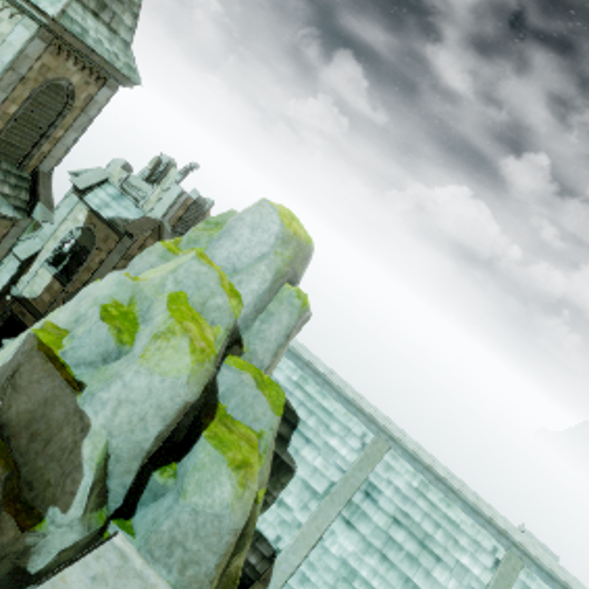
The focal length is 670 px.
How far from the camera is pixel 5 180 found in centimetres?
2389

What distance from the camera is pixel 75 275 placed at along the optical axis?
35.5m

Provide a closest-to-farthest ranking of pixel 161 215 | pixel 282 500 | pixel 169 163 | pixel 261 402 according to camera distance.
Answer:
pixel 261 402 → pixel 282 500 → pixel 161 215 → pixel 169 163

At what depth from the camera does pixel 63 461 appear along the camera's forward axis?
13.4 m

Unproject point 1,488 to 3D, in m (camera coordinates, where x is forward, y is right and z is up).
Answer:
(12.97, -5.29, -3.35)

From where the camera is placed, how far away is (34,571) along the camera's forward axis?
44.2 ft

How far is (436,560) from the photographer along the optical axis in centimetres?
2447

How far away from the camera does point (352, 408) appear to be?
1060 inches

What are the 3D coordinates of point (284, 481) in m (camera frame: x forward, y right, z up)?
(25.01, -0.33, -6.41)

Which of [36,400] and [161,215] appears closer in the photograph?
[36,400]

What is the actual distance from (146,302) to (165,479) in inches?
149

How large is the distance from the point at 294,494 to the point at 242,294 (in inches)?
395

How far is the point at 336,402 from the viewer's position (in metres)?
27.1

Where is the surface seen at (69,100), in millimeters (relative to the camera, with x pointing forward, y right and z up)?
(23980, -8232, 7237)

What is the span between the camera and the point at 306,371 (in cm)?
2751

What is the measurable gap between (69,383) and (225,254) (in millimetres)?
6007

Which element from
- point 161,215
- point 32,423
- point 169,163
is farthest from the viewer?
point 169,163

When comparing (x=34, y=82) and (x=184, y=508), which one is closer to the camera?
(x=184, y=508)

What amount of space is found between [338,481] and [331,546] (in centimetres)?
212

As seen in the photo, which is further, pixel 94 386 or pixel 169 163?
pixel 169 163

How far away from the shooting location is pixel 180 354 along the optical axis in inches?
543

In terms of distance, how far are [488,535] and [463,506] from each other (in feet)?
4.13

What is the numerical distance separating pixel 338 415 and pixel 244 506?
1291cm
